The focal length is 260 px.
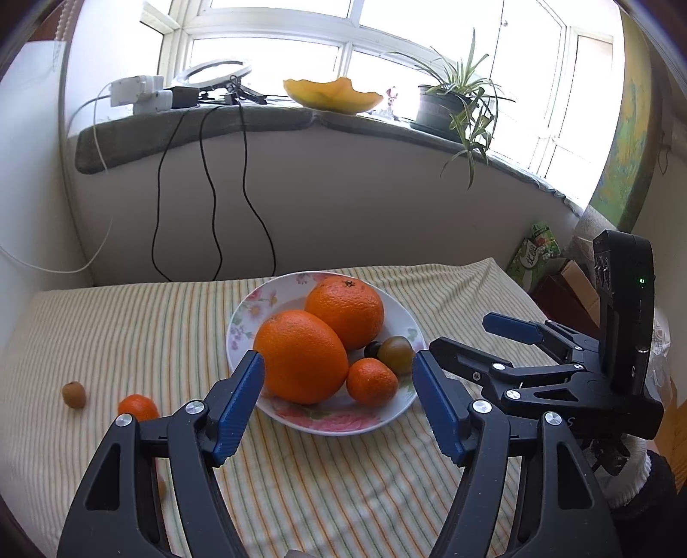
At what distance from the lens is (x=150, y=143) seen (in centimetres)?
27.9

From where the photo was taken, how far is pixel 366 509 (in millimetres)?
136

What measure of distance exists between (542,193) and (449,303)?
60.3 cm

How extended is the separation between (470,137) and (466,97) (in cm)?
13.4

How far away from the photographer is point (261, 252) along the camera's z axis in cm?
47.9

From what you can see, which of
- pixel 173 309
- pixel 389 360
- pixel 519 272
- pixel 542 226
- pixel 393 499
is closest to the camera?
pixel 393 499

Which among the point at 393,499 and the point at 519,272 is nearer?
the point at 393,499

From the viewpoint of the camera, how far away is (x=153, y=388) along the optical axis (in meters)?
0.175

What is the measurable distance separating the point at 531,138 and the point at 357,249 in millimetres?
1780

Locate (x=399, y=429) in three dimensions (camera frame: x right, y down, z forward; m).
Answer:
(0.051, 0.121, 0.195)

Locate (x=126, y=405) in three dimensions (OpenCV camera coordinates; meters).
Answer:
(-0.155, 0.088, 0.131)

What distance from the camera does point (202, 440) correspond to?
0.062m

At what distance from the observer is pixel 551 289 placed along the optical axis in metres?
0.631

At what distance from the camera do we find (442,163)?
461 mm

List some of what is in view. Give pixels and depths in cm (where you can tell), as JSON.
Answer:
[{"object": "flowered plate", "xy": [326, 425], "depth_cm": 16.5}, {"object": "power strip", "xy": [137, 90]}, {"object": "small mandarin", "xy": [372, 382], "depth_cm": 17.1}, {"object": "small brown fruit", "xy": [74, 394]}, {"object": "loose mandarin", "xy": [137, 408], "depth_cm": 13.4}, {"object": "potted plant", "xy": [451, 107]}]

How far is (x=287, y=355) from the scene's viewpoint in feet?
0.522

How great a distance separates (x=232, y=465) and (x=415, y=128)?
24.83 inches

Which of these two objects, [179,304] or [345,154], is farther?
[345,154]
